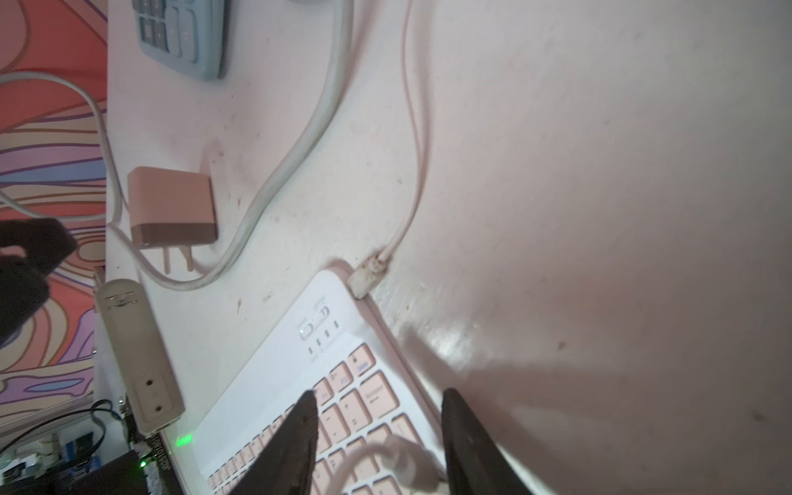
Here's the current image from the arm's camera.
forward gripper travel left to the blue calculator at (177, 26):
14.0 centimeters
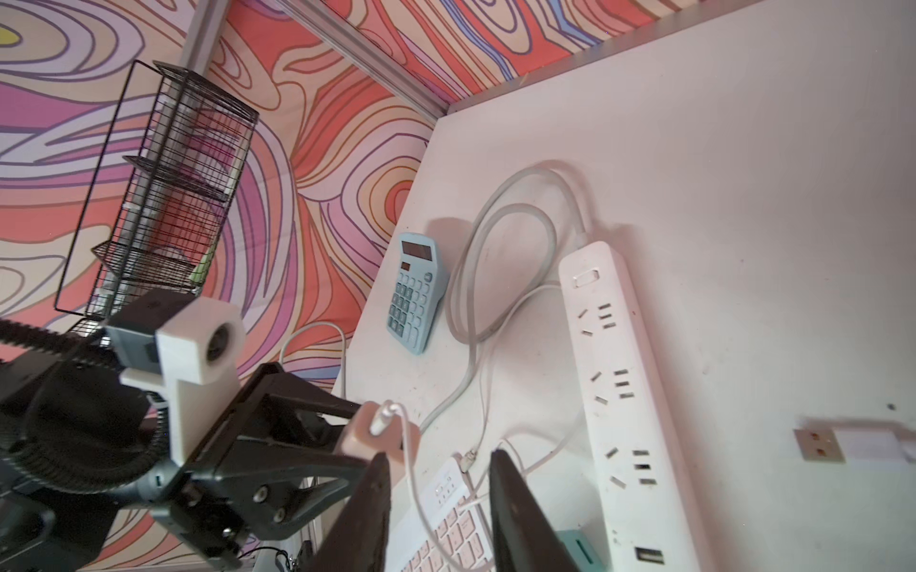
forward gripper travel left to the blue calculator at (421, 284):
32.8 centimeters
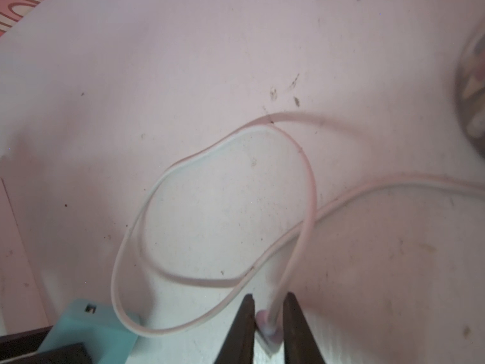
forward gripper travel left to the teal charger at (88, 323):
1.3 centimeters
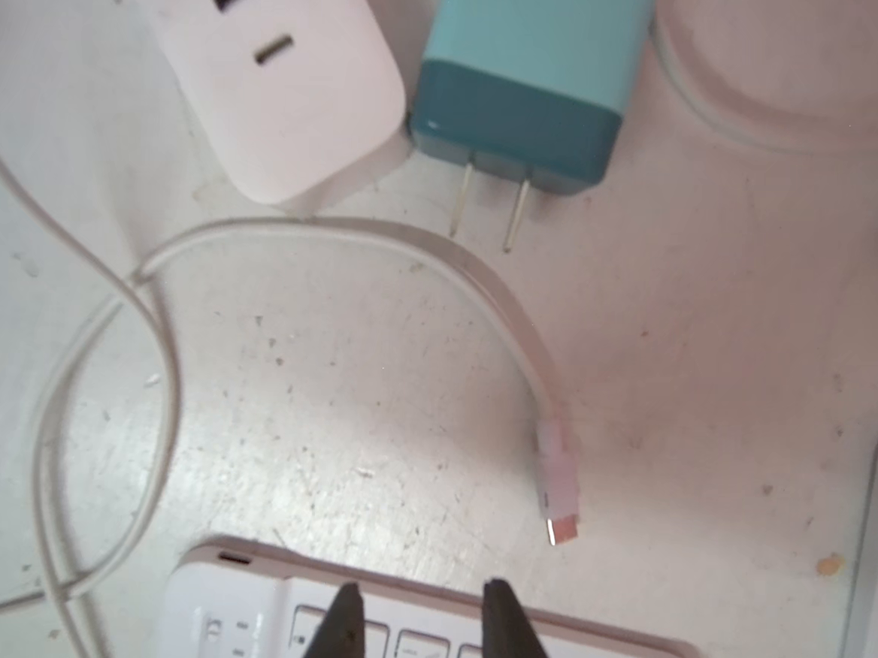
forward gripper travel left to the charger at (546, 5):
5.1 centimeters
